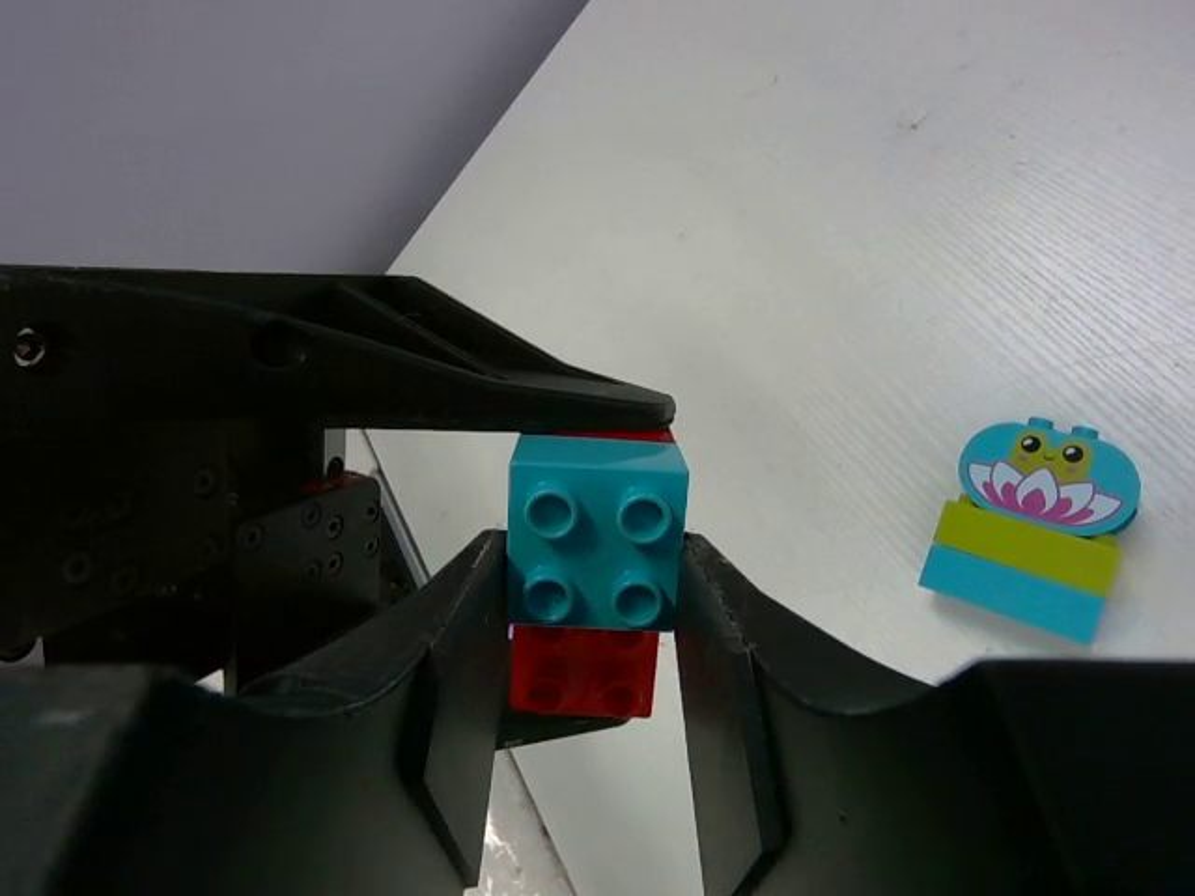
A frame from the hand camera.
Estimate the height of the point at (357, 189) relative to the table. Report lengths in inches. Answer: 1.4in
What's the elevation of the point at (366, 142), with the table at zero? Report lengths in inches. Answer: 2.1in
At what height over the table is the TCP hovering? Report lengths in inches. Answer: 9.5in
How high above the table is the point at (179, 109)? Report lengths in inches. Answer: 7.0in
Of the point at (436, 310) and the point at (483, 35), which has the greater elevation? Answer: the point at (436, 310)
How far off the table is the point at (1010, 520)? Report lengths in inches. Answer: 1.2in
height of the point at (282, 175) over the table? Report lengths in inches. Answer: 3.7in
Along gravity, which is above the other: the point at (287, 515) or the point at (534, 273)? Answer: the point at (287, 515)
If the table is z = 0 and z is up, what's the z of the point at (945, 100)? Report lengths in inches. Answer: 0.0in
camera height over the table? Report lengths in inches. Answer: 14.3in
